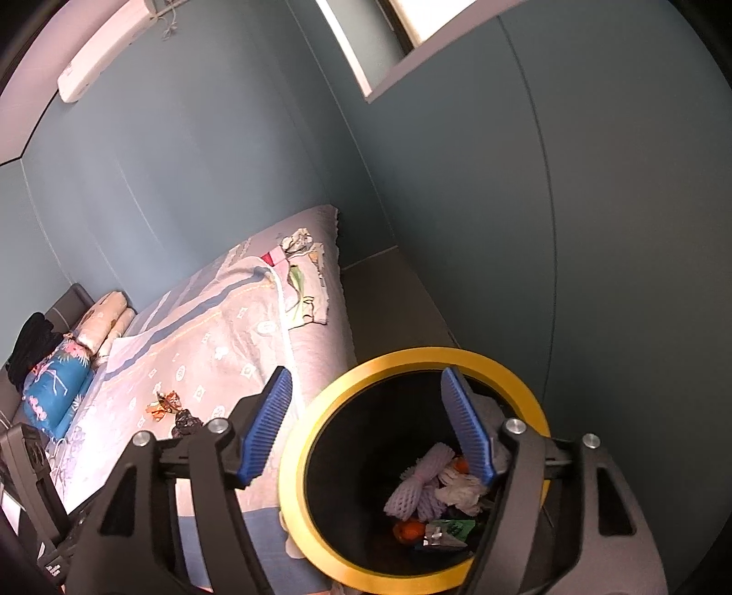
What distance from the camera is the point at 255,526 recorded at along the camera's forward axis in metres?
0.258

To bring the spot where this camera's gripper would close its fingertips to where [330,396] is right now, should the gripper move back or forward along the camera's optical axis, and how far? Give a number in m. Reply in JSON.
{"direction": "forward", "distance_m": 0.195}

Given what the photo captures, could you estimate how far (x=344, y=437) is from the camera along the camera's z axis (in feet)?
1.085

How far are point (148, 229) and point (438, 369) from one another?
2067 mm

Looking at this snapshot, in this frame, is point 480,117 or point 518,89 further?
point 480,117

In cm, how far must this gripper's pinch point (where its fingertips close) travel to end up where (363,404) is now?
23.3

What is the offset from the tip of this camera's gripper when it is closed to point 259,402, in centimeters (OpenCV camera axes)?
(-3.9, 0.1, -4.0)

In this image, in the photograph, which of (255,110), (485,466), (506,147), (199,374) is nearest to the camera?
(485,466)

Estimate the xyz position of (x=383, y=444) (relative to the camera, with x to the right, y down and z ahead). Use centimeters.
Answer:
(2.3, 21.8, 37.8)

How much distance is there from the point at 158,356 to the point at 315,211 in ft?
3.585

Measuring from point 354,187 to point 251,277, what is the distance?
3.292ft

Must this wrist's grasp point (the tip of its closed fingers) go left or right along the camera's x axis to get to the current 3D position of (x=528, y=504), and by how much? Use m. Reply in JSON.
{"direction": "right", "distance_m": 0.038}

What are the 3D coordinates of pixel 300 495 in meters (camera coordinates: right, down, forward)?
(-0.070, 0.207, 0.235)

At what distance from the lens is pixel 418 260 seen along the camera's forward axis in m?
1.222

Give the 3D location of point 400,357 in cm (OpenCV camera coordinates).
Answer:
(3.9, 7.2, 33.2)

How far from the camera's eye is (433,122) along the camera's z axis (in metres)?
0.365

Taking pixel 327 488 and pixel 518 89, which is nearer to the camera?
pixel 518 89

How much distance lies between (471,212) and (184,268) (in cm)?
194.5

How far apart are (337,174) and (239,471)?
168.6 centimetres

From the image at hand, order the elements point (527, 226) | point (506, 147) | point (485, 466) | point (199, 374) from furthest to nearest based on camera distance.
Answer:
point (199, 374)
point (527, 226)
point (506, 147)
point (485, 466)

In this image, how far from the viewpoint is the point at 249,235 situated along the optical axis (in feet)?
5.449

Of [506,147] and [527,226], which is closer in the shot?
[506,147]

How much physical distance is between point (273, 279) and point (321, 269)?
0.159m

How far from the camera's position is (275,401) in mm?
98

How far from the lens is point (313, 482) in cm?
26.7

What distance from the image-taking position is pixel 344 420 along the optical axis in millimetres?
329

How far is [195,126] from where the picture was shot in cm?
122.2
